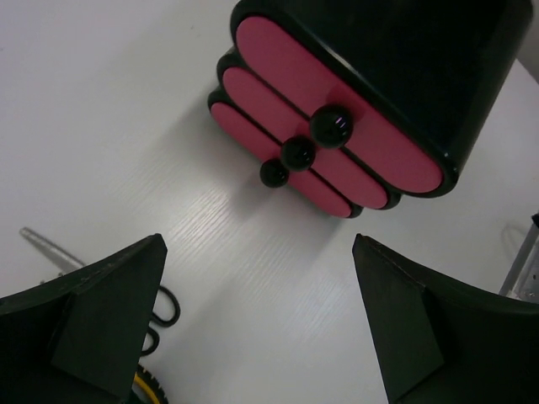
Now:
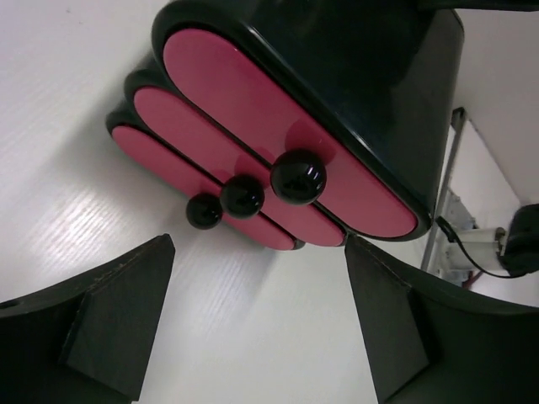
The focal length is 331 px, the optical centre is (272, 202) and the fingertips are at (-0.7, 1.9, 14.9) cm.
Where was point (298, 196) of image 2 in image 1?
[328, 140]
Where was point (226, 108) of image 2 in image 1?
[280, 77]
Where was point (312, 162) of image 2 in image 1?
[341, 114]
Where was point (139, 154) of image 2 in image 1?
[229, 127]
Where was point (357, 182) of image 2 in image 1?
[385, 135]
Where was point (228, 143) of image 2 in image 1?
[287, 109]
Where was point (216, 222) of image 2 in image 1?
[283, 182]
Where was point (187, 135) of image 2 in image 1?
[258, 104]
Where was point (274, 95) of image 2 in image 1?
[310, 62]
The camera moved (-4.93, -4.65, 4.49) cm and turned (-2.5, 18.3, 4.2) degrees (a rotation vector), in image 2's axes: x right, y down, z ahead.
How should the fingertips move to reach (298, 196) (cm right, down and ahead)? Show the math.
In image 1: (328, 140)
Lens distortion: small
Corrected for the turn = (328, 140) rotated by (2.5, -18.3, -4.2) degrees = (216, 125)
Shift in x = 216 - 298 = -82 px
Pixels from centre = 216 - 272 = -56 px
Depth = (focal length · move right - pixels from centre · move ahead) / shift = (331 · (-4.93) - (-56) · 4.49) / (-82) = (-1631.83 - (-251.44)) / (-82) = -1380.39 / (-82) = 16.8 cm
Right of the camera = (x - centre x) · depth / focal length = (298 - 272) · 16.8 / 331 = 1.3 cm
Down from the camera = (y - centre y) · depth / focal length = (196 - 202) · 16.8 / 331 = -0.3 cm
From the fingertips = (right, down, depth) - fingertips = (1.3, -0.3, 16.8) - (-0.7, 1.9, 14.9) = (2.0, -2.2, 1.9) cm
Between the fingers? no
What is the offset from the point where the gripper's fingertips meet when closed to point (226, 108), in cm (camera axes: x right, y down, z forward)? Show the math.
In image 1: (280, 77)
Lens distortion: small
Corrected for the turn = (280, 77) rotated by (2.5, -18.3, -4.2) degrees = (160, 57)
Shift in x = 160 - 226 = -66 px
Pixels from centre = 160 - 272 = -112 px
Depth = (focal length · move right - pixels from centre · move ahead) / shift = (331 · (-4.93) - (-112) · 4.49) / (-66) = (-1631.83 - (-502.88)) / (-66) = -1128.95 / (-66) = 17.1 cm
Right of the camera = (x - centre x) · depth / focal length = (226 - 272) · 17.1 / 331 = -2.4 cm
Down from the camera = (y - centre y) · depth / focal length = (108 - 202) · 17.1 / 331 = -4.9 cm
From the fingertips = (right, down, depth) - fingertips = (-2.4, -4.9, 17.1) - (-0.7, 1.9, 14.9) = (-1.7, -6.8, 2.2) cm
Between the fingers? no
